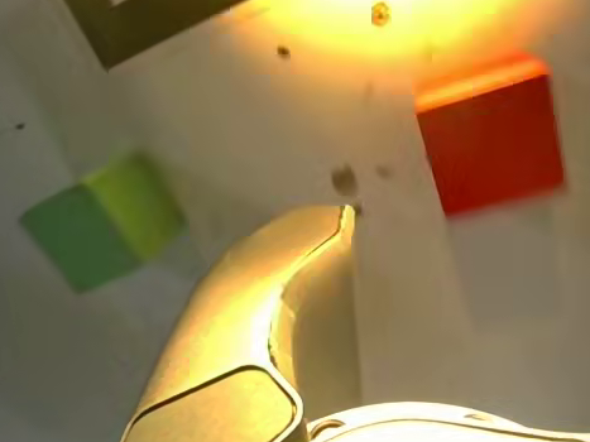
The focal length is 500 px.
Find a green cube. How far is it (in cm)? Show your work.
Location: (108, 224)
Edge pixels: (50, 256), (168, 192)
Span in pixels = sqrt((168 - 50)^2 + (256 - 192)^2) = 134 px
True span ≈ 5.3 cm
Depth = focal length * true span / span in pixels = 500 * 5.3 / 134 = 19.8 cm
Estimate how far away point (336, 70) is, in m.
0.183
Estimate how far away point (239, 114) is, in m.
0.197
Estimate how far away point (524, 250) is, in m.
0.207
